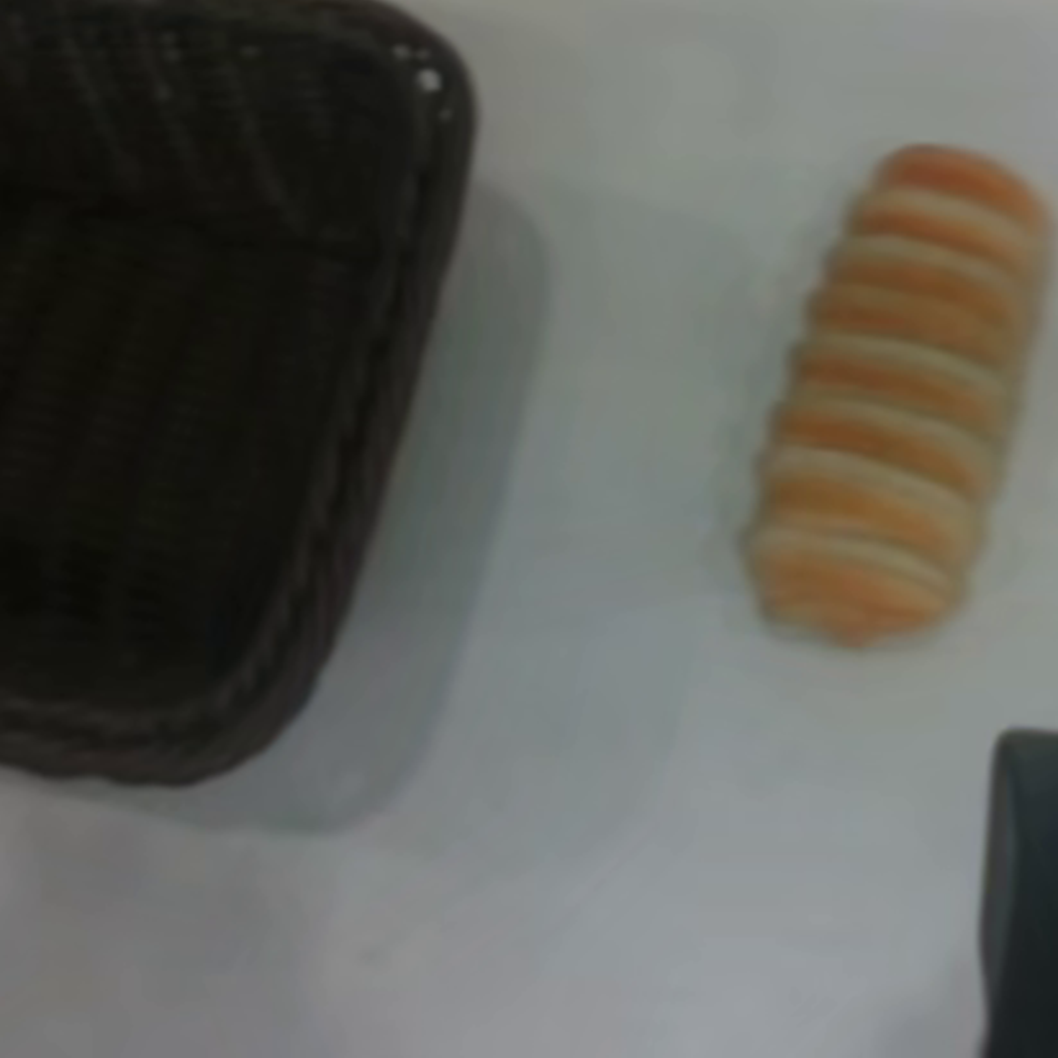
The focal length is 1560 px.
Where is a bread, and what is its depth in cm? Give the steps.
Position in the image: (889, 435)
Edge pixels: (831, 635), (973, 155)
Span in pixels = √((973 - 831)² + (635 - 155)²) = 501 px
Physical span ≈ 14.3 cm
Depth = focal length × physical span / span in pixels = 1560 × 14.3 / 501 = 44.5 cm
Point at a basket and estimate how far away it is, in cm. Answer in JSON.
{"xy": [170, 186], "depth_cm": 46.7}
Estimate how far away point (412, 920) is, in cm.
40.9
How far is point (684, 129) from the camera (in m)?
0.492
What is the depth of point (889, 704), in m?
0.422
